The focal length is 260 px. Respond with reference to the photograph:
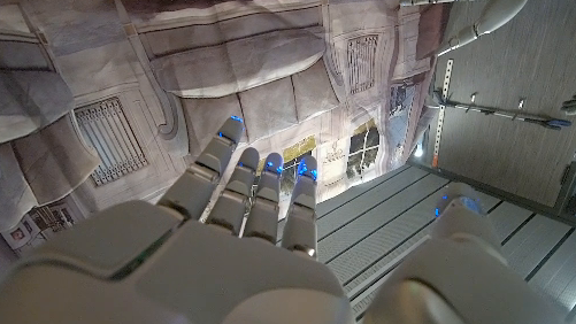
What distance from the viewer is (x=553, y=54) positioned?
157.6 centimetres

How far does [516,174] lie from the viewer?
1.905 metres

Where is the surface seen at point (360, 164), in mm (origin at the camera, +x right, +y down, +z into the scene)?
(327, 15, 1174)

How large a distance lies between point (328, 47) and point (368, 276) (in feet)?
4.362

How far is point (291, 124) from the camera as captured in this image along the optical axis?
855mm

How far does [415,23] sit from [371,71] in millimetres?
252

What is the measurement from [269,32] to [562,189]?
6.968 feet

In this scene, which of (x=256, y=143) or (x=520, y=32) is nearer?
(x=256, y=143)

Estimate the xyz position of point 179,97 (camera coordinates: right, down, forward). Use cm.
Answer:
(-28.1, -15.4, 67.4)

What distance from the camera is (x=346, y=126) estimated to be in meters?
1.003

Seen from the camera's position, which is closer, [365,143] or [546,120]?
[365,143]

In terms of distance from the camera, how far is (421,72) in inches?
45.82

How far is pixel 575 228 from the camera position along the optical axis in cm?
170.5

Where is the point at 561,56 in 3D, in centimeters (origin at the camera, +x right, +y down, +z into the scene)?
(157.7, -55.5, 154.9)

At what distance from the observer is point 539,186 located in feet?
5.896

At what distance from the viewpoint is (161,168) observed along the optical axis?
75.4 cm

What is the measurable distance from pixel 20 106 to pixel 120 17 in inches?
11.23

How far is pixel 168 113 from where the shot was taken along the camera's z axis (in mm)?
707

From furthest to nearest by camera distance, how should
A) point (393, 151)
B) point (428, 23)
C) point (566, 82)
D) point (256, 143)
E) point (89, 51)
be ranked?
point (566, 82) > point (393, 151) > point (428, 23) > point (256, 143) > point (89, 51)

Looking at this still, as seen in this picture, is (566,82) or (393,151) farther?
(566,82)

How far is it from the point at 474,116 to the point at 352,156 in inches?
61.48

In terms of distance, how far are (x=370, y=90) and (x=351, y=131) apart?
19.2 centimetres

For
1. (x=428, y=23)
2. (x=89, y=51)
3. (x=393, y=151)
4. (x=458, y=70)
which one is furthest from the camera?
(x=458, y=70)
